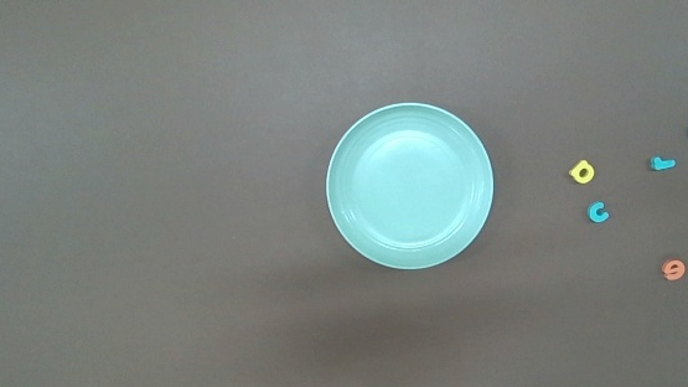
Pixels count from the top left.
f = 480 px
Measure the width of the green plate from the image. Roughly is fine.
roughly 20 cm
depth from camera for the green plate
Roughly is fine.
roughly 59 cm
